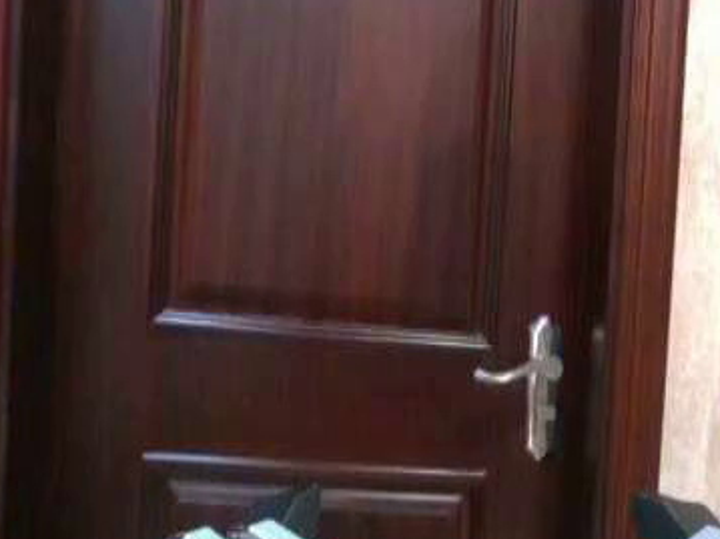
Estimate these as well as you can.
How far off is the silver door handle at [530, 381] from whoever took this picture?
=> roughly 85.5 centimetres
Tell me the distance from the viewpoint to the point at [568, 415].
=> roughly 85.4 centimetres
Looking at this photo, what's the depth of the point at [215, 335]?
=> roughly 86.3 centimetres
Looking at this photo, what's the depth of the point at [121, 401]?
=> roughly 86.0 centimetres
